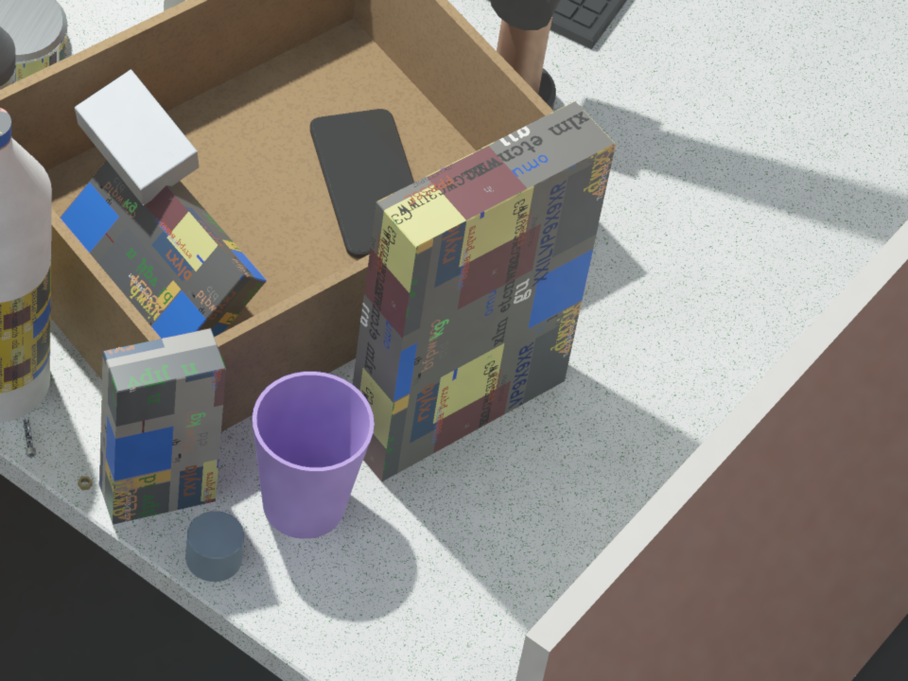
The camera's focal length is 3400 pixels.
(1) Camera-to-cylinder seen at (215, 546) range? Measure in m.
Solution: 2.55
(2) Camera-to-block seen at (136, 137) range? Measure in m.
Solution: 2.66
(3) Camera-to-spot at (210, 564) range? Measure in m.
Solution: 2.55
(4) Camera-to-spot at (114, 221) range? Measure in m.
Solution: 2.69
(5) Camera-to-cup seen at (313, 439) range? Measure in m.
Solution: 2.61
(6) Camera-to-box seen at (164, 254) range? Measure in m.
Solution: 2.67
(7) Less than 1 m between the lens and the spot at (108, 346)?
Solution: No
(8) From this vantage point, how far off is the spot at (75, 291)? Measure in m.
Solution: 2.63
